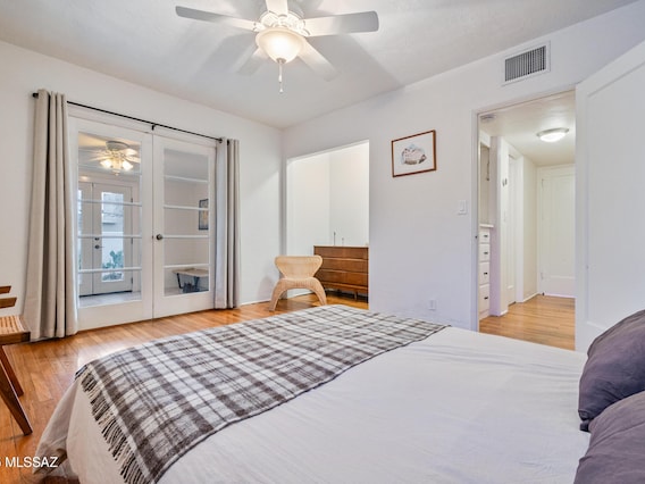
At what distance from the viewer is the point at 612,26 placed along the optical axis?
2.24m

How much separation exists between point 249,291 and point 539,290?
4.93m

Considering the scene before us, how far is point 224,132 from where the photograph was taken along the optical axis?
4.19m

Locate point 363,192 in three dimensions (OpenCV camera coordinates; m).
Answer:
(0.74, -0.88, 5.75)

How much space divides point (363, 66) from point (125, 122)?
251cm

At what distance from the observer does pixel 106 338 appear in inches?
117

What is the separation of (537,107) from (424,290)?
214cm

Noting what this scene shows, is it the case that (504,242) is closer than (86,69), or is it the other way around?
(86,69)

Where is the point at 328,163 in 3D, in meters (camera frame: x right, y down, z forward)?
(0.12, -1.44, 5.92)

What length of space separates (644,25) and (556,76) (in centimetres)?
50

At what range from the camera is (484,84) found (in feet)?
9.38

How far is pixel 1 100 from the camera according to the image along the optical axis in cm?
273

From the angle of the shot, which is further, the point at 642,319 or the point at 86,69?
the point at 86,69

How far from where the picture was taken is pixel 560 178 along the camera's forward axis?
556cm

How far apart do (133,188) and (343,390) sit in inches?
138

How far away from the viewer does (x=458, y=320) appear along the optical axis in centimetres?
300

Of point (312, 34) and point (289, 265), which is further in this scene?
point (289, 265)

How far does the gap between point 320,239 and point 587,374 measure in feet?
16.5

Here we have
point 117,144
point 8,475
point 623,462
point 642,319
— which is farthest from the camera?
point 117,144

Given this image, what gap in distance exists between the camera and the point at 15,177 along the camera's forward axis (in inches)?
110

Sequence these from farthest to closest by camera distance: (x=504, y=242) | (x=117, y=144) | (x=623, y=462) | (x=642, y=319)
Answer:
(x=504, y=242) > (x=117, y=144) > (x=642, y=319) > (x=623, y=462)

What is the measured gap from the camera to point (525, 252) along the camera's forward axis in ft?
16.9

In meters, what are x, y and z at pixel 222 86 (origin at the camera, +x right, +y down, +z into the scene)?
(-1.07, -1.65, 3.45)
